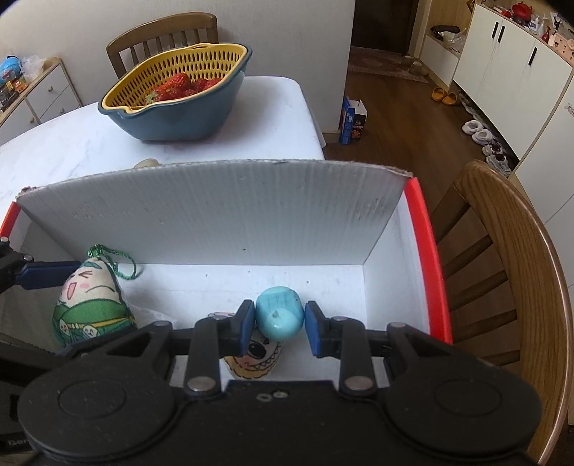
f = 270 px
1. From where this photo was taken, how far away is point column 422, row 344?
Its depth is about 7.5 centimeters.
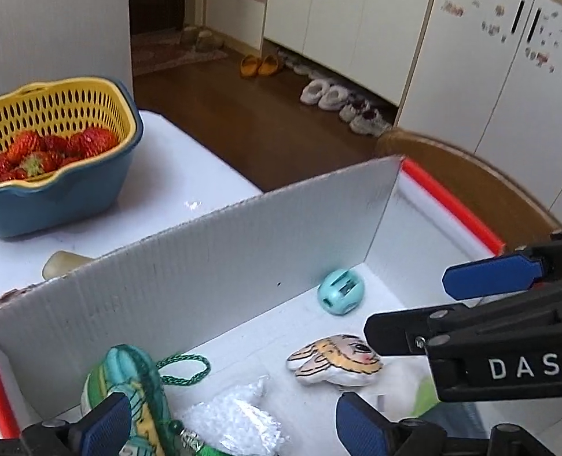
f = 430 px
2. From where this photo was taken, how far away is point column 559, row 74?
Its depth is about 129.9 centimeters.
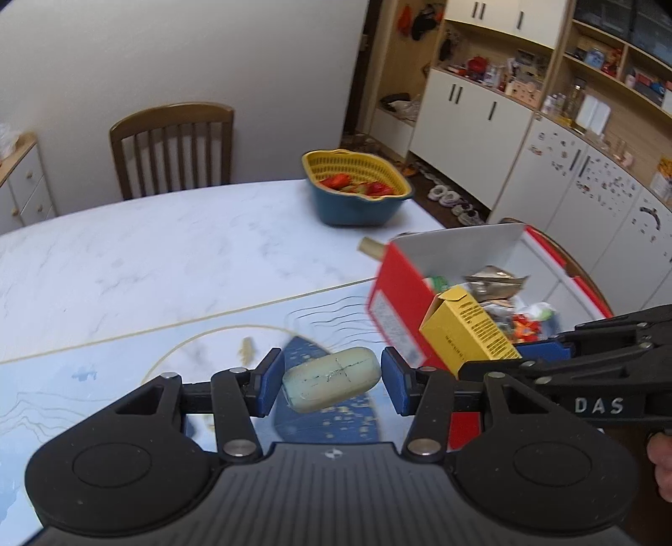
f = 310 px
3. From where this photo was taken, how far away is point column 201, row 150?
Its depth is about 103.8 centimeters.
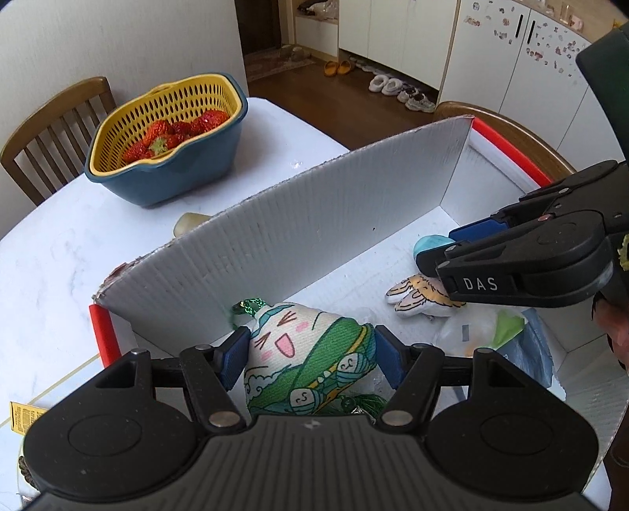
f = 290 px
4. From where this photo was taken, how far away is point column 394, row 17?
Its depth is about 137.7 centimeters.
